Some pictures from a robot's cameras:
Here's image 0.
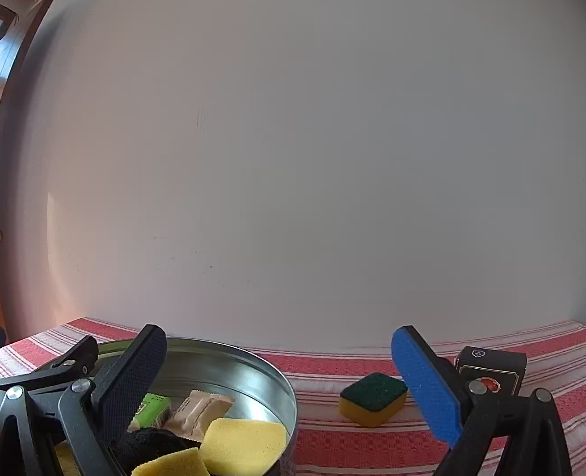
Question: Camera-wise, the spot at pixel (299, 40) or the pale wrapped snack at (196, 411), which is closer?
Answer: the pale wrapped snack at (196, 411)

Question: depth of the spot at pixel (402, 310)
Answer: 412 mm

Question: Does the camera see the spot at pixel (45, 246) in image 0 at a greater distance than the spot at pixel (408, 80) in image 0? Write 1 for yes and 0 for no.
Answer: 1

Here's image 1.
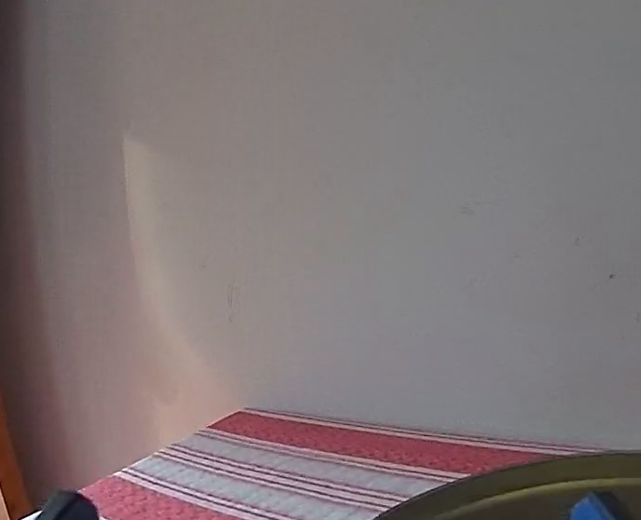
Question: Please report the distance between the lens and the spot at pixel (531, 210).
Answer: 410 mm

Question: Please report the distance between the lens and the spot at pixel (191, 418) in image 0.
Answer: 202 mm

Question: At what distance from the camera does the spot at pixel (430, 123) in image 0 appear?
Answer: 392 mm

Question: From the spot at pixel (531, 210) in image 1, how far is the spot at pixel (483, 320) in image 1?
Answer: 96 mm

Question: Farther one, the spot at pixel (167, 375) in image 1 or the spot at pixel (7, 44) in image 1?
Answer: the spot at pixel (7, 44) in image 1

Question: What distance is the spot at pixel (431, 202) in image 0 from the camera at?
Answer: 400 mm

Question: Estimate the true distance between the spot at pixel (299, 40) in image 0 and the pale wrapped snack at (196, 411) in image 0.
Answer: 568 mm

